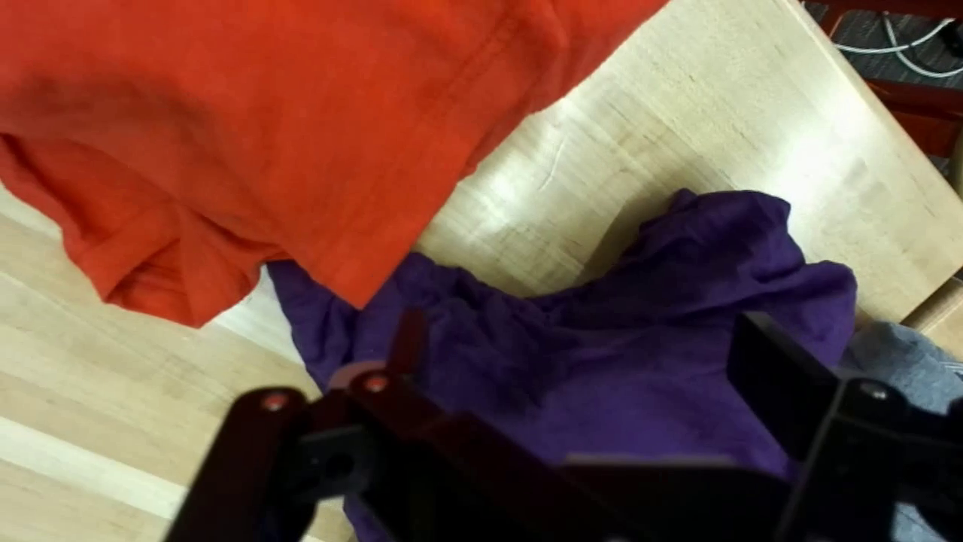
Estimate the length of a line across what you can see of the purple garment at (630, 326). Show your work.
Physical size ≈ 25.3 cm
Edge pixels: (283, 309), (849, 337)
Size in the image = √((849 - 283)² + (337 - 309)²) = 567 px
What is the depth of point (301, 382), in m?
0.294
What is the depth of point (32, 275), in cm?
25.1
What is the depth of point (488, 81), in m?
0.177
